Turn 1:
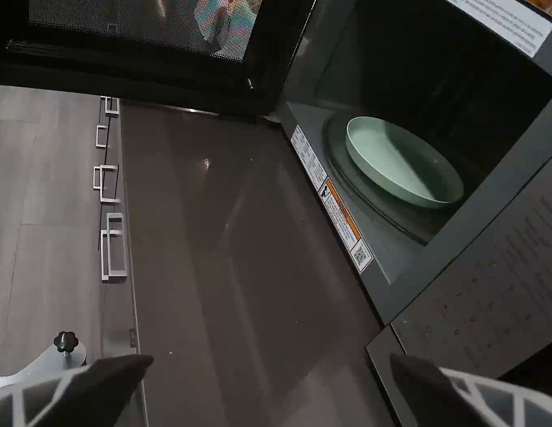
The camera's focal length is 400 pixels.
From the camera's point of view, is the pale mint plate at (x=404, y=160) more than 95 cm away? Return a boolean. False
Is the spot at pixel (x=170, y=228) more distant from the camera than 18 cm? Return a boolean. True
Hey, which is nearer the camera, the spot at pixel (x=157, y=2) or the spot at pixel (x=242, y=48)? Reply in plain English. Looks like the spot at pixel (x=157, y=2).
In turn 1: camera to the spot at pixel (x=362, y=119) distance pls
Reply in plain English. Around 59.9 cm.
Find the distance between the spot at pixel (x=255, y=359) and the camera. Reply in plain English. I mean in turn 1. I'd estimate 32.8 cm.
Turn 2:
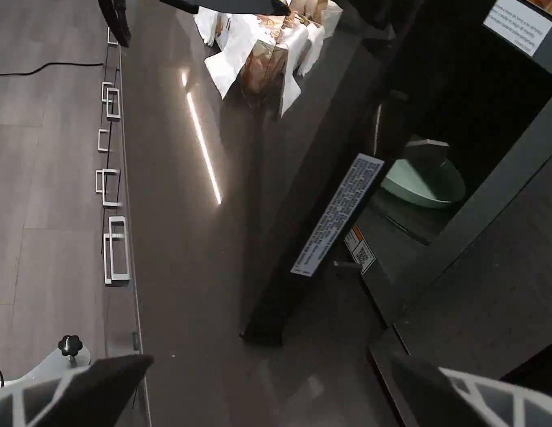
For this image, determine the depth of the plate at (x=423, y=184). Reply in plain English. The plate at (x=423, y=184) sits about 52.5 cm away.
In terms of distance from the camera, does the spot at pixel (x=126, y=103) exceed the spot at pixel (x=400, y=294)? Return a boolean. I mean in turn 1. True
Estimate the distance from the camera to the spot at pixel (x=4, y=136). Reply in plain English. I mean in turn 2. 165.3 cm or so.
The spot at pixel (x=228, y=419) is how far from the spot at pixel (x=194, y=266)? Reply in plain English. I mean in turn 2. I get 15.1 cm.
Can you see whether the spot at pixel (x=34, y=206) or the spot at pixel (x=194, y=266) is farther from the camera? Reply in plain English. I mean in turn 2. The spot at pixel (x=34, y=206) is more distant.
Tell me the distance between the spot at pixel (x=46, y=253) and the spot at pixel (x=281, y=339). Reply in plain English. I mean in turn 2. Roughly 123.2 cm.
